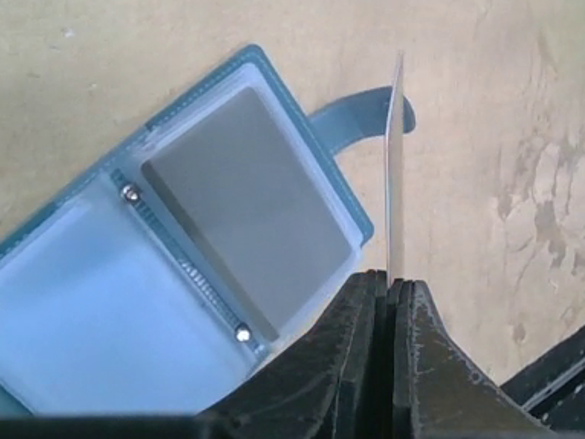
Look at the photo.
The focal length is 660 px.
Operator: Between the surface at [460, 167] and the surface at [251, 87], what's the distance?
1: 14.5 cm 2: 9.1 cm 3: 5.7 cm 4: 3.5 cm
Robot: 1
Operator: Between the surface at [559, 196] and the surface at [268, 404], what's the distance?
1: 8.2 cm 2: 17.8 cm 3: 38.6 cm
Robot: 3
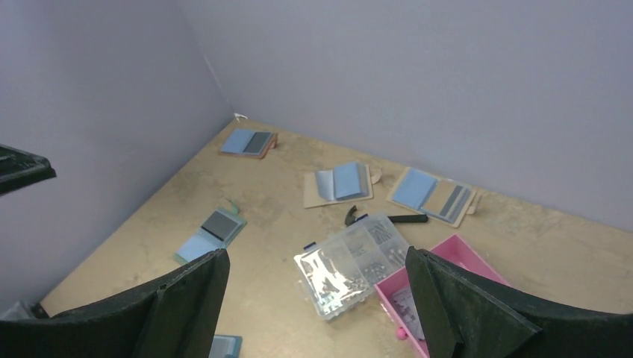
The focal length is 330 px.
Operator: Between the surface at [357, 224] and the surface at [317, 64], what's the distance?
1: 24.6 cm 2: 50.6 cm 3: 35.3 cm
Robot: 3
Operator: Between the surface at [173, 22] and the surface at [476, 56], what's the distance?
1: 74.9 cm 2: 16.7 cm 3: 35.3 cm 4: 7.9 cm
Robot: 1
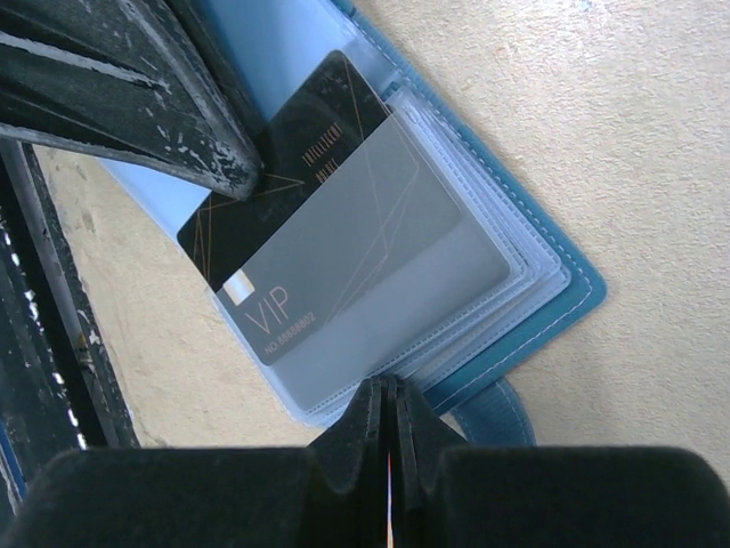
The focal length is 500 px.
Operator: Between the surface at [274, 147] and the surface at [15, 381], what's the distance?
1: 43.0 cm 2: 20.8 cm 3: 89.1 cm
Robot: 2
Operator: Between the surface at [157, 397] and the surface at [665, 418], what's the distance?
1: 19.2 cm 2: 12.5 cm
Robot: 1
